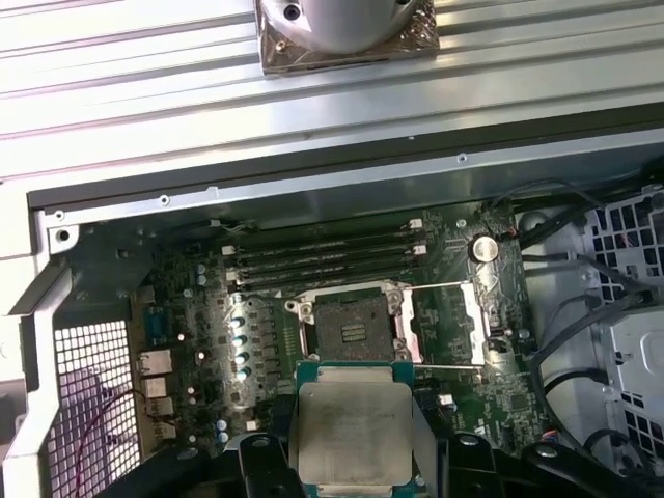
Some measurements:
Of the surface at x=532, y=22 and the surface at x=435, y=192, the camera is closer to the surface at x=435, y=192.
The picture puts the surface at x=593, y=399 at a depth of 334 mm.
The surface at x=335, y=283 is at a depth of 331 mm.
